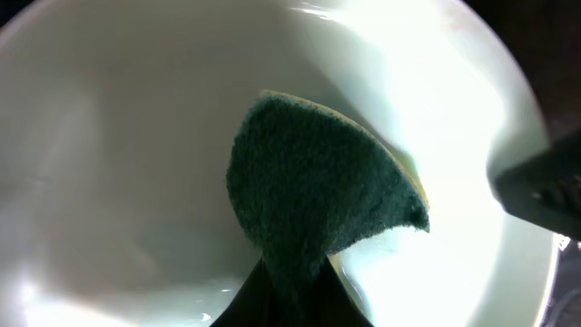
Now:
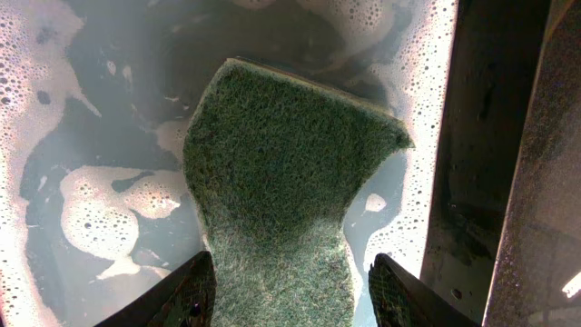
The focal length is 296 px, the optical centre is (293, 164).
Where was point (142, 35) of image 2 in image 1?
out of view
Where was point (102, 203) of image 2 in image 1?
out of view
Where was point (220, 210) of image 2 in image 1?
moved
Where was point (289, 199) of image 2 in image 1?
moved
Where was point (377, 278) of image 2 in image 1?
on the gripper
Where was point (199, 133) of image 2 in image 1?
moved
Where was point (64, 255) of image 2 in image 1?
out of view
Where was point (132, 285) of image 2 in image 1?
out of view
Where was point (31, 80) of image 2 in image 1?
out of view
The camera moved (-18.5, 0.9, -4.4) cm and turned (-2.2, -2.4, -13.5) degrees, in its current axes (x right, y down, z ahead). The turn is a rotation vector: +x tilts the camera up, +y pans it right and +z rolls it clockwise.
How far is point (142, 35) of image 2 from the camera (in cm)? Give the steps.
Match in image 1: out of view, so can't triangulate
Depth: about 9.9 cm
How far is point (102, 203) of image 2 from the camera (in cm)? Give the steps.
Match in image 1: out of view, so can't triangulate
Depth: about 11.0 cm
